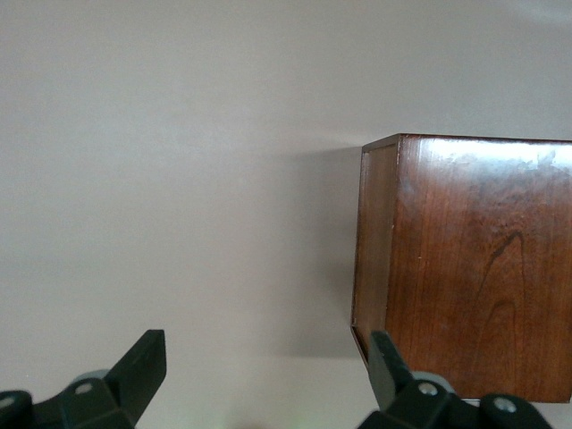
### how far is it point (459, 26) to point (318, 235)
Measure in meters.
0.442 meters or so.

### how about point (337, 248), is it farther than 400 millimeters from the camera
Yes

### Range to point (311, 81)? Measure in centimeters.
It's about 60.9 centimeters away.

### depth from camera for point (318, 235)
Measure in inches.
About 25.3 inches.

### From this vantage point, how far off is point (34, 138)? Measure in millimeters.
I'd say 620 millimeters.

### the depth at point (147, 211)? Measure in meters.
I'd estimate 0.638 meters.

